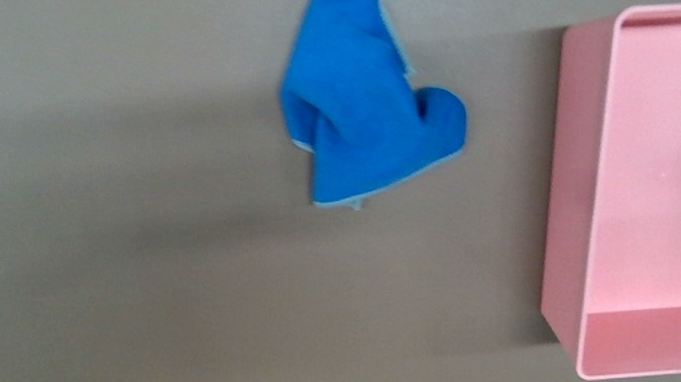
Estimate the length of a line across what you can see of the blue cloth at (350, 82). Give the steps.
Physical size ≈ 17.6 cm
Edges: (309, 6), (403, 180)
Apparent size = √((403 - 309)² + (180 - 6)²) = 198 px
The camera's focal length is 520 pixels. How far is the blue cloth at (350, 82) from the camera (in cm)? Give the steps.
Distance from the camera = focal length · physical size / apparent size = 520 · 17.6 / 198 = 46.2 cm
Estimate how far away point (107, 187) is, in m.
0.502
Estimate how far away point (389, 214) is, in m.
0.523
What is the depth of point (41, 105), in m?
0.475
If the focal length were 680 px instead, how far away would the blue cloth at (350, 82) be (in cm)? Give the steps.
Distance from the camera = focal length · physical size / apparent size = 680 · 17.6 / 198 = 60.4 cm
